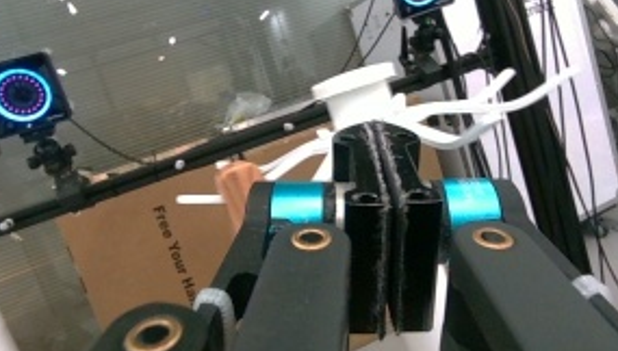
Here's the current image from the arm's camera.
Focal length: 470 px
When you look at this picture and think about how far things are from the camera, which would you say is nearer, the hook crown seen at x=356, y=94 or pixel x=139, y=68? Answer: the hook crown seen at x=356, y=94
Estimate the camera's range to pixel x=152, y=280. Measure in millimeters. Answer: approx. 1718 mm
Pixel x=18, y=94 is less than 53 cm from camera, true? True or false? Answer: false
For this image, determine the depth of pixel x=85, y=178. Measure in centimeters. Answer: approx. 100.7 cm
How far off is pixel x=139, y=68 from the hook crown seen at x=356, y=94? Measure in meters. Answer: approx. 2.519 m
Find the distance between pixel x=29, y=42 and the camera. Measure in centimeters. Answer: approx. 228.4 cm
